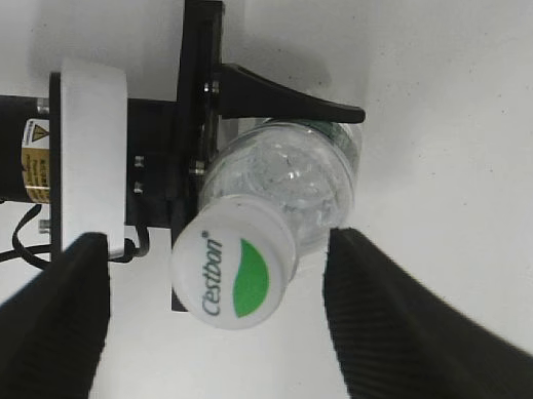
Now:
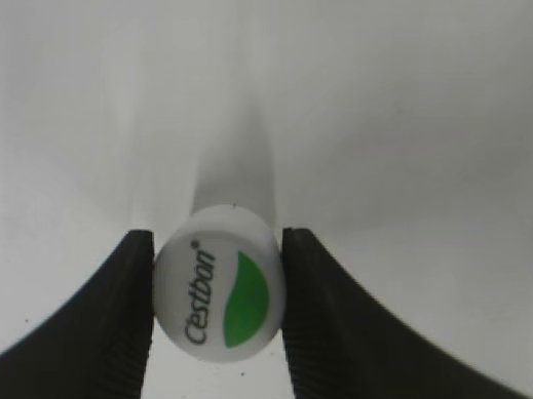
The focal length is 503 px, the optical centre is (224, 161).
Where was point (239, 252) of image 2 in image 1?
moved
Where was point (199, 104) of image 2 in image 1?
out of view
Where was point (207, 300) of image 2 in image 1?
moved
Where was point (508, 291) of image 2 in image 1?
out of view
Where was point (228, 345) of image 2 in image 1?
moved
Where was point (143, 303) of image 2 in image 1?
on the gripper
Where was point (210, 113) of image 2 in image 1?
out of view
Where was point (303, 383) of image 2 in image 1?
on the gripper
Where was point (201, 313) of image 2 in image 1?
moved
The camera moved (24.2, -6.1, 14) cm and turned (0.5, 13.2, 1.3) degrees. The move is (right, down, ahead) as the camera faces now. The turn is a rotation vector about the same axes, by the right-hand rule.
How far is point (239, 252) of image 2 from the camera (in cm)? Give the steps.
Same point in image 1: it moved, so can't triangulate
Depth by eye ≈ 10.8 cm
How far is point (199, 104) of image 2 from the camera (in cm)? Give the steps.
Same point in image 1: out of view, so can't triangulate
Depth by eye ≈ 13.1 cm
